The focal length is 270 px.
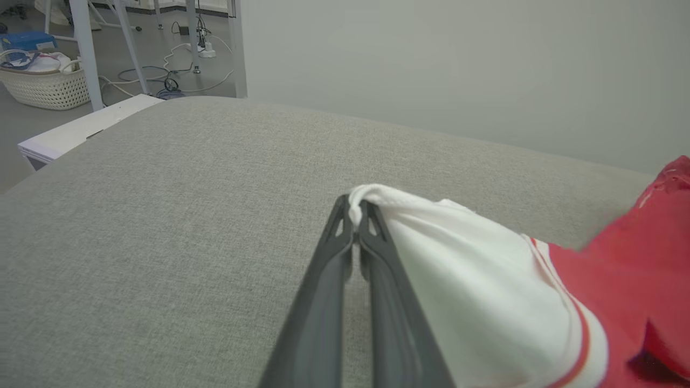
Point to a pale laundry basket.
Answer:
[43,81]

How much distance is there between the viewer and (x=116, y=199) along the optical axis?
21.8cm

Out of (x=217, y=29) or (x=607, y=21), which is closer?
(x=607, y=21)

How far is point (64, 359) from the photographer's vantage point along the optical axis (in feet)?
0.430

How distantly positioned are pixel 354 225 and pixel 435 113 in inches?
24.25

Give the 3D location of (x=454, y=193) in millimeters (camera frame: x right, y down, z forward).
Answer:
(113, 9, 274)

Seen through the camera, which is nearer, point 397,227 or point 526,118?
point 397,227

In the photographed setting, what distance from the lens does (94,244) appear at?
0.601 ft

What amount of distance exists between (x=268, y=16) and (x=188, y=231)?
53.1 cm

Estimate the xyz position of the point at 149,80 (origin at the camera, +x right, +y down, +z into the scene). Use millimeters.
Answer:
(-979, -520, 1272)

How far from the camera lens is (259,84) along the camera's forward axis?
2.144ft

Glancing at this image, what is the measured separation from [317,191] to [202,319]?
135mm

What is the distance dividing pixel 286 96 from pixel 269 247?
545 millimetres

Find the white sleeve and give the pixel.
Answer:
(459, 269)

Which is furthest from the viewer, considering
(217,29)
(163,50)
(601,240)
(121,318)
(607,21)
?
(217,29)

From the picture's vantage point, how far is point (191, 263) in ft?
0.596

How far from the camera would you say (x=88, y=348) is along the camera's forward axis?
0.137 metres

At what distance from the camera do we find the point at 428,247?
103 millimetres

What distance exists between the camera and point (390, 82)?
1.970 ft
